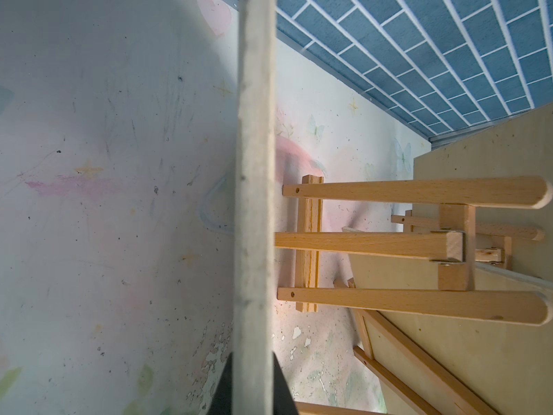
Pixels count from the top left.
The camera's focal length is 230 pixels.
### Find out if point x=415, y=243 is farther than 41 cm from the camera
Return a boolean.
false

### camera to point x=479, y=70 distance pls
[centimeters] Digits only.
55.3

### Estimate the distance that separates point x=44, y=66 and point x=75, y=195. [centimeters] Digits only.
11.3

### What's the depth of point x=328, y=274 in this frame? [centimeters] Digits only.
45.8

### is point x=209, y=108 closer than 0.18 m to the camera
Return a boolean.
false

